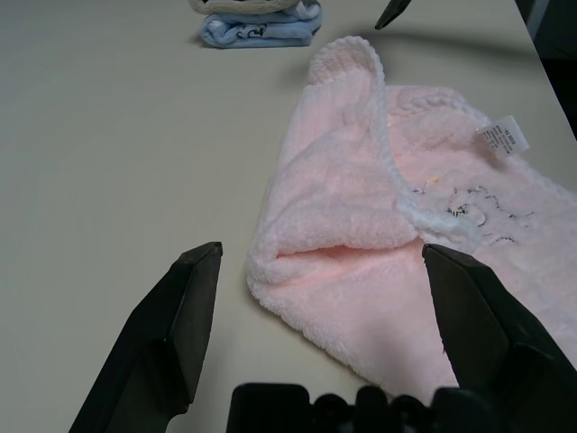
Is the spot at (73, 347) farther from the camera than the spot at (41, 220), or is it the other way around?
the spot at (41, 220)

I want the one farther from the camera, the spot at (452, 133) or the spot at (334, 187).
the spot at (452, 133)

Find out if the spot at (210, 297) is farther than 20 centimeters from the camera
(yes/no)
no

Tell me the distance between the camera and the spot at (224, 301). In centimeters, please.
around 19.7 centimeters

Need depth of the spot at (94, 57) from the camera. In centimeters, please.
around 49.1 centimeters

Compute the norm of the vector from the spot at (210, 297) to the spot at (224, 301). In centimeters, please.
around 9.4 centimeters

